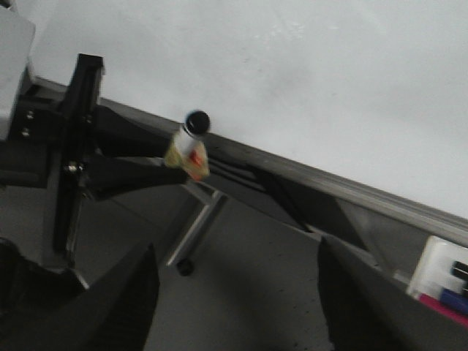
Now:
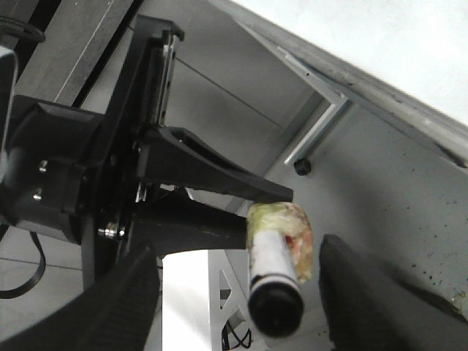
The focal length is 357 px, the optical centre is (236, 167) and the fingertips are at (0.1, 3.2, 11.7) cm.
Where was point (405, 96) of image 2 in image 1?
[251, 148]
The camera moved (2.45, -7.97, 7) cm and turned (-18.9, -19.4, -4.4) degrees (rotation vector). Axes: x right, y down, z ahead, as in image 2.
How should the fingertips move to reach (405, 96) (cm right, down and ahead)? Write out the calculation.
In image 1: (251, 148)
Lens distortion: small
Corrected for the turn = (251, 148) rotated by (18.9, 19.4, 4.4) degrees = (393, 22)
Disparity in y = 22 - 96 = -74 px
Pixels from centre = 22 - 167 = -145 px
Depth = (focal length * move down - pixels from centre * move ahead) / disparity = (357 * (-7.97) - (-145) * 7) / (-74) = (-2845.29 - (-1015)) / (-74) = -1830.29 / (-74) = 24.7 cm
Right of the camera ≈ 11.5 cm
Down from the camera ≈ -4.9 cm
Offset = (right, down, depth) - fingertips = (11.5, -4.9, 24.7) - (0.1, 3.2, 11.7) = (11.4, -8.1, 13.0) cm
Between the fingers? no
